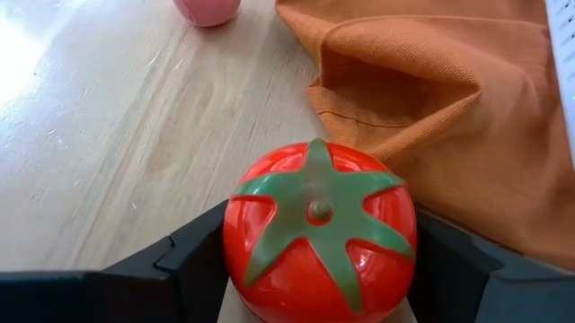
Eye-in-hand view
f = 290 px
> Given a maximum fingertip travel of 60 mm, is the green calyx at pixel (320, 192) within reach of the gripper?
Yes.
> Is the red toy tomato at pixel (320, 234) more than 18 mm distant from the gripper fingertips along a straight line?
Yes.
